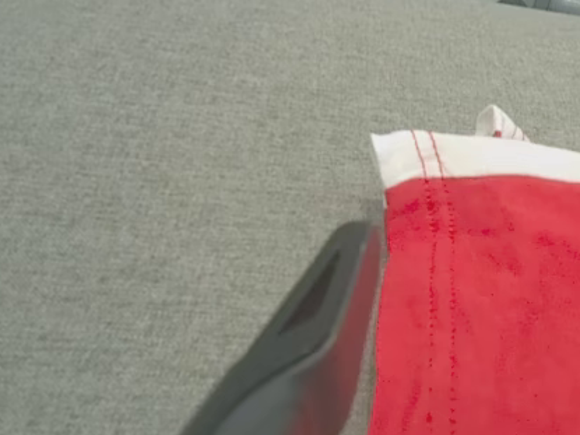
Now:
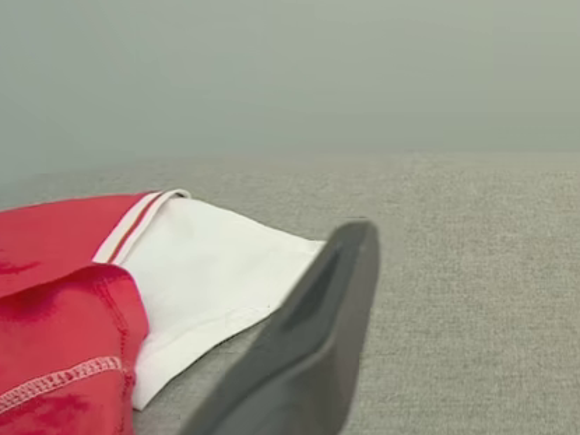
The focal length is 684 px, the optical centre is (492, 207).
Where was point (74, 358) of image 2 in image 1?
out of view
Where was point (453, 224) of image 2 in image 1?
[172, 54]
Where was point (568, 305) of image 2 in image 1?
[309, 194]
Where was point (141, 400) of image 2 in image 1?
out of view
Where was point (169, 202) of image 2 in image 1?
out of view
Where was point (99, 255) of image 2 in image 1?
out of view
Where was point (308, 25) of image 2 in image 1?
out of view
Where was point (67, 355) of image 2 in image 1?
out of view
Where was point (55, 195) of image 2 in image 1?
out of view
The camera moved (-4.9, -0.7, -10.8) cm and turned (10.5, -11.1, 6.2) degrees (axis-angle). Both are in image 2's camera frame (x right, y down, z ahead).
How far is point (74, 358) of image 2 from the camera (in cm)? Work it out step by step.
Same point in image 1: out of view, so can't triangulate
Estimated depth: about 26.2 cm
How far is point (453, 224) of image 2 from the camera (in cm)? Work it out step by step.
Same point in image 1: (172, 54)
Lens distortion: small
Without the rotation = (172, 54) rotated by (-10.5, 11.1, -6.2) degrees = (320, 213)
Parallax in x = 320 - 453 = -133 px
Pixels from centre = 320 - 492 = -172 px
Depth = (focal length * move right - pixels from centre * move ahead) / parallax = (684 * (-4.9) - (-172) * (-10.8)) / (-133) = (-3351.6 - 1857.6) / (-133) = -5209.2 / (-133) = 39.2 cm
